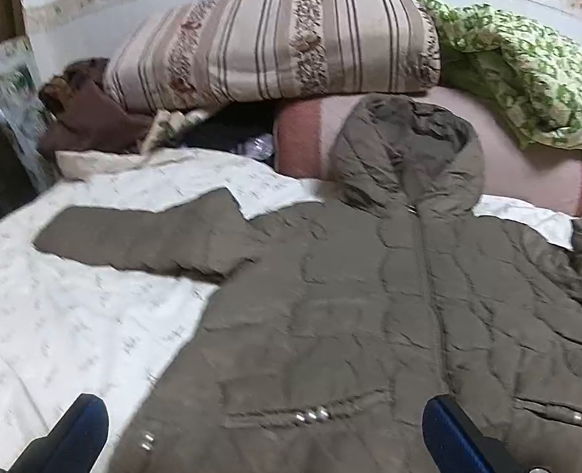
- between the white patterned bedsheet at x=25, y=332 and the pink bolster at x=531, y=155 which is further from camera
= pink bolster
- What's the depth to the olive quilted hooded jacket at x=379, y=344 in cm? Digits only.
= 33.5
- is the spot at x=28, y=317 more distant from the lens than the spot at x=432, y=5
(Y/N)
= N
- What distance separates the spot at x=197, y=83 from the camera in cm? Digits only.
= 75.7
- Tell me which of the spot at x=171, y=203 and the spot at x=251, y=261 is more distant from the lens.
= spot at x=171, y=203
- Check: the spot at x=108, y=316 nearer than 27 cm to camera? (Y/N)
= N
